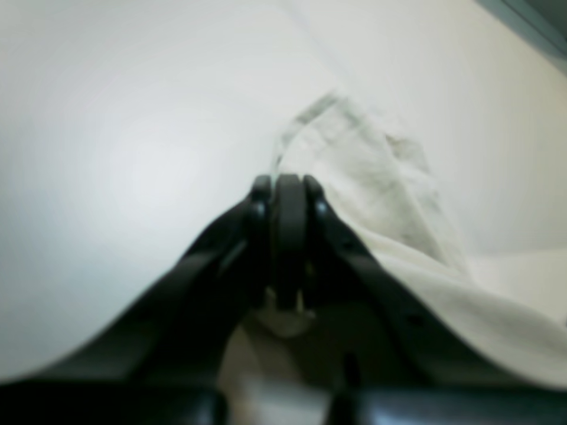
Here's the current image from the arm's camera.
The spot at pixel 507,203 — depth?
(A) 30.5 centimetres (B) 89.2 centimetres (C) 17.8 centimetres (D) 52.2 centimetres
A

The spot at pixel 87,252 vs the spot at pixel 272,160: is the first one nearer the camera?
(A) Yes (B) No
A

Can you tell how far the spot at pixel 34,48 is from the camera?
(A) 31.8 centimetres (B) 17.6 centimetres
B

